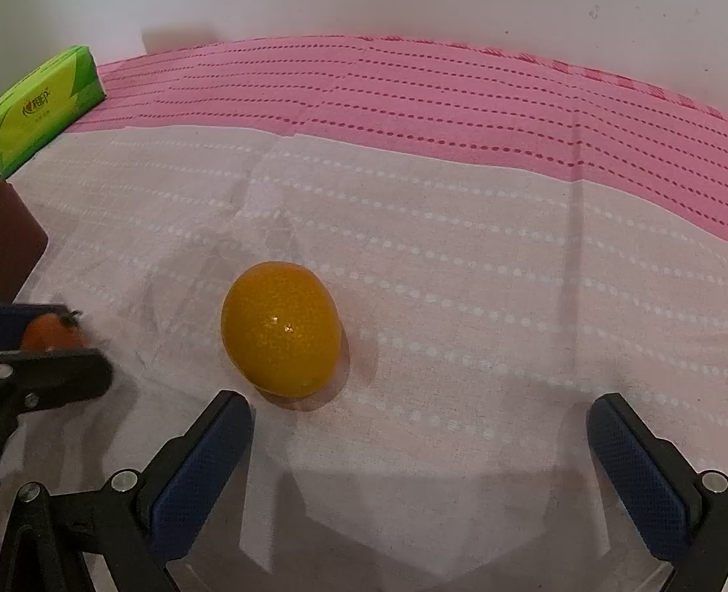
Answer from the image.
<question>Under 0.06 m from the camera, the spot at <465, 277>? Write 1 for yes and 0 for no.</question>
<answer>0</answer>
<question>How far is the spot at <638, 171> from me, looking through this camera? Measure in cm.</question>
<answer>It's 16.0 cm away.</answer>
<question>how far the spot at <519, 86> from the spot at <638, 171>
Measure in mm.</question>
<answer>Just about 96 mm.</answer>
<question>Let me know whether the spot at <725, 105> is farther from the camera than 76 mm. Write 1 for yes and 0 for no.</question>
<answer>1</answer>
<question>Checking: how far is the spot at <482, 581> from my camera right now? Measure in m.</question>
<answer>0.082 m.</answer>
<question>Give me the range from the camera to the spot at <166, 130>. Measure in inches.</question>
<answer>It's 9.0 in away.</answer>
